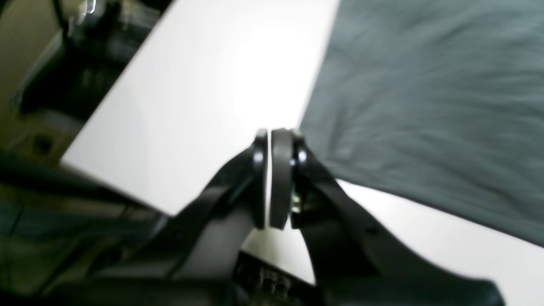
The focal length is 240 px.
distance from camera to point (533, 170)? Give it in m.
0.164

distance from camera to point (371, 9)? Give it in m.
0.235

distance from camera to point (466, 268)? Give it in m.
0.153

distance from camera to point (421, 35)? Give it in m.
0.216

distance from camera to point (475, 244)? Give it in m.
0.157

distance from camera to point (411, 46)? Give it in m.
0.214

